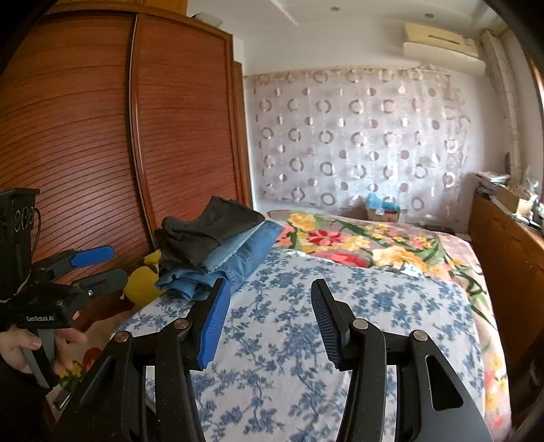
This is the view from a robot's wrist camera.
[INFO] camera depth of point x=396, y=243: 106.6 cm
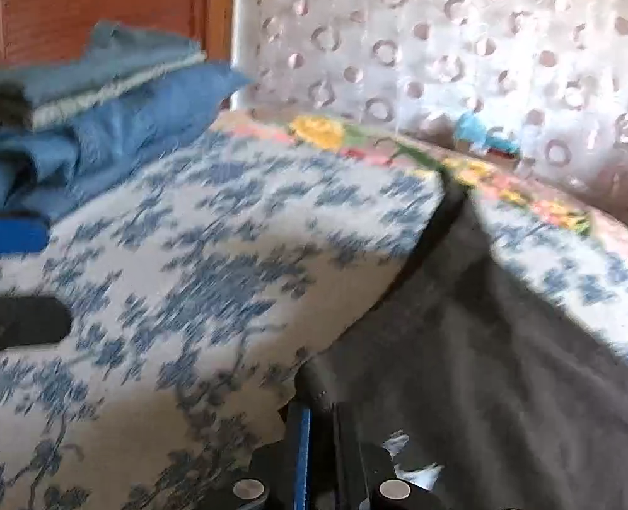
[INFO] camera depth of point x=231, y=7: 189.2 cm
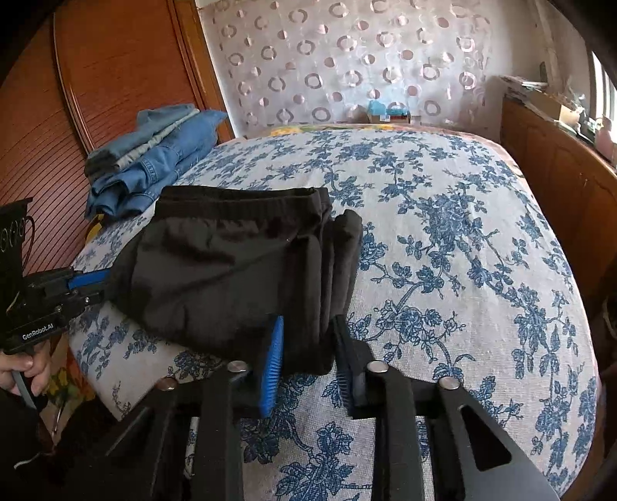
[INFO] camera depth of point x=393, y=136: 33.5 cm
